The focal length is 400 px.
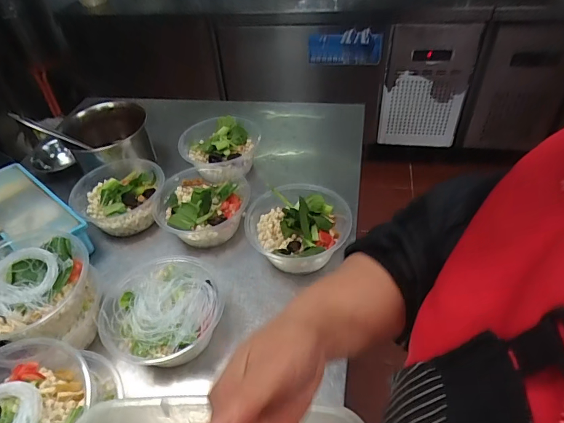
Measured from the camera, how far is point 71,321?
1.843 ft

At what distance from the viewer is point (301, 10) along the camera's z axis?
1.688 meters

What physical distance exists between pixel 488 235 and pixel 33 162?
36.37 inches

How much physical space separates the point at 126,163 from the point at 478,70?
1458mm

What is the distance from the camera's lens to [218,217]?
2.251 ft

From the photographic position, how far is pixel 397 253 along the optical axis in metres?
0.323

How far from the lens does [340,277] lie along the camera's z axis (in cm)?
30.9

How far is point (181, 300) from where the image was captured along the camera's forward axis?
0.554m

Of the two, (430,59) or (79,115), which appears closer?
(79,115)

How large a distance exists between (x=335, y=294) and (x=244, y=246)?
0.420m

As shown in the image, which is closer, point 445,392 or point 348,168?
point 445,392

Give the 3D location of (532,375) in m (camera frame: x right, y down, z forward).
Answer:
(0.124, 0.081, 0.198)

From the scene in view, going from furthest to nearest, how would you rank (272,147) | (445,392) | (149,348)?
(272,147), (149,348), (445,392)

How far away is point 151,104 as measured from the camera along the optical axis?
1.088 m

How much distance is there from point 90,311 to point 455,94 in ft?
5.423

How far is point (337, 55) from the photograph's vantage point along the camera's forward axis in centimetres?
166.0

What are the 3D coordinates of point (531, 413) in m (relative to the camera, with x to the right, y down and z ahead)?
(0.121, 0.098, 0.194)

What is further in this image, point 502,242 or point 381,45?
point 381,45

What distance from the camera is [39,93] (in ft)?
6.762

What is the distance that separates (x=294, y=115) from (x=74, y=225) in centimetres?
63.7

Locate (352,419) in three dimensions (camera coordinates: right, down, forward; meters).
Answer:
(0.065, 0.190, 0.365)

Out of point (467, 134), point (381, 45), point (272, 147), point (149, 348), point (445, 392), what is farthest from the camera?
point (467, 134)

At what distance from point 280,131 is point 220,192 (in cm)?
51.3
